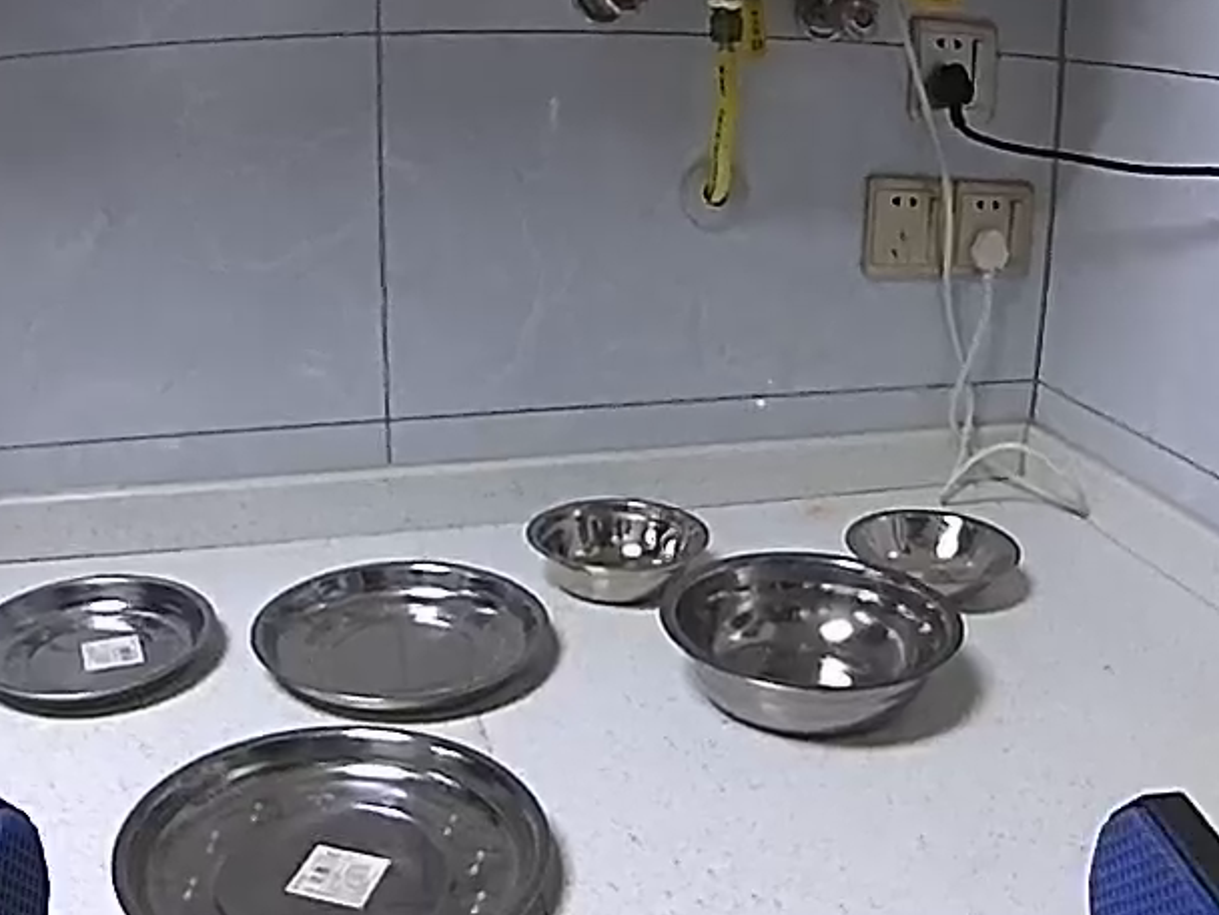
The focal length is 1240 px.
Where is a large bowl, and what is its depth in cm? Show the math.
Position in the image: (802, 643)
Edges: (676, 644), (959, 644)
Size in the image = 959 - 676 = 283 px
True size ~ 16.8 cm
Distance = focal length * true size / size in the image = 1240 * 16.8 / 283 = 73.6 cm
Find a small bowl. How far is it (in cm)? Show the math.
Position in the image: (612, 552)
Edges: (538, 551), (702, 551)
Size in the image = 702 - 538 = 164 px
True size ~ 11.6 cm
Distance = focal length * true size / size in the image = 1240 * 11.6 / 164 = 87.7 cm
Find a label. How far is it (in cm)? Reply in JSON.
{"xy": [345, 877], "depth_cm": 55.1}
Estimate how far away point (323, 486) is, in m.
0.920
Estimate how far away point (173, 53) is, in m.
0.802
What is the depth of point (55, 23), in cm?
77.3
